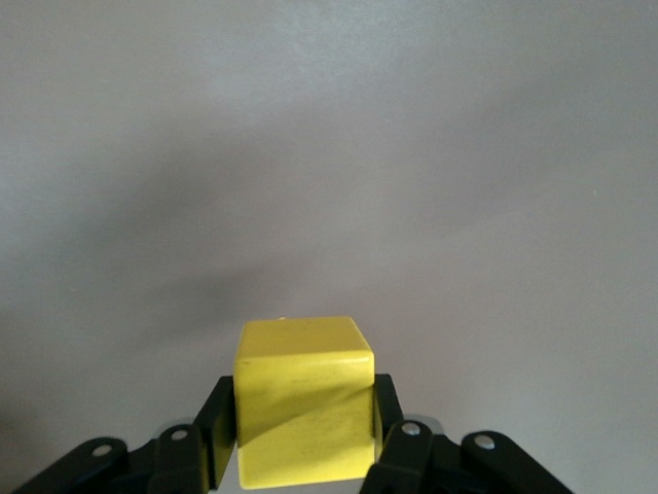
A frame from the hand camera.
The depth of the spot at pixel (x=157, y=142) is 29.6 centimetres.
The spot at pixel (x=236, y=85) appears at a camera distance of 29.1 centimetres.
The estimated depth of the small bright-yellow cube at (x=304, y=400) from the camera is 13.7 centimetres.
